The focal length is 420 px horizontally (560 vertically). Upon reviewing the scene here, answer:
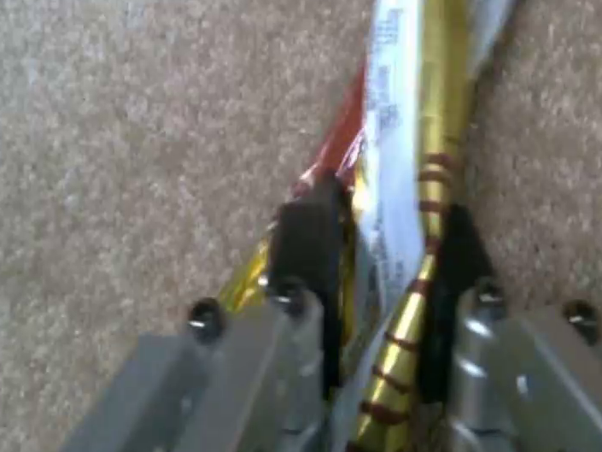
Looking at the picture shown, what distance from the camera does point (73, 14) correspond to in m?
0.167

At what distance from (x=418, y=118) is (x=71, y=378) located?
11.8cm

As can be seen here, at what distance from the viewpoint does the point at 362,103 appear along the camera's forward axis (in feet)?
0.400

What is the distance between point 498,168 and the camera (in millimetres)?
117

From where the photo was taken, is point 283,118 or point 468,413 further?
point 283,118

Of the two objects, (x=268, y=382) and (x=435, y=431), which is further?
(x=435, y=431)

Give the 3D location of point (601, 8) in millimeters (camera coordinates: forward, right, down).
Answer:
(119, 93, -50)

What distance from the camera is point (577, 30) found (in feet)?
0.392

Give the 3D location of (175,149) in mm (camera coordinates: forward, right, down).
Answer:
(143, -42, -20)

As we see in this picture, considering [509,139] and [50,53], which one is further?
[50,53]

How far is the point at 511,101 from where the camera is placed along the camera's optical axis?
120 millimetres

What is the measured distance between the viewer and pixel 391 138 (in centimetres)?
10.1

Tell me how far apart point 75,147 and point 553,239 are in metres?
0.157

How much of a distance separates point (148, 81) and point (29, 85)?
0.165 ft

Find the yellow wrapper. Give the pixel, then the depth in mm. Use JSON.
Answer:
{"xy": [412, 178], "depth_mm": 97}

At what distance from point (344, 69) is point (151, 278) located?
0.079 metres

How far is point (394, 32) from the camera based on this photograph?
0.102 metres

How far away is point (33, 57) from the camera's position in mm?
167
